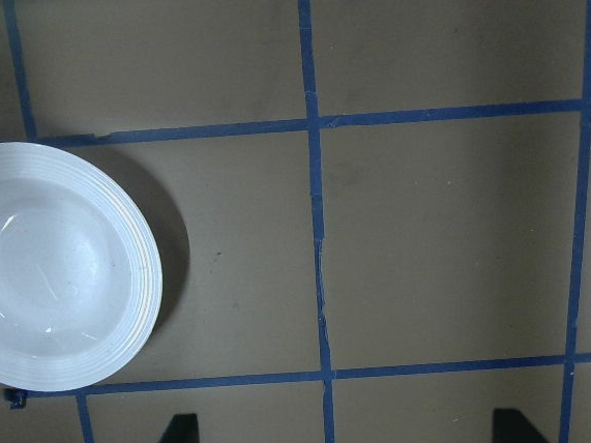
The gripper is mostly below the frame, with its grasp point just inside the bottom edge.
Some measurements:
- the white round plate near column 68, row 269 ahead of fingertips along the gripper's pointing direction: 279mm.
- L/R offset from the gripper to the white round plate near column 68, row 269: Left 229mm.
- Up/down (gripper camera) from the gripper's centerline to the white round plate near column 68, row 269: Up.
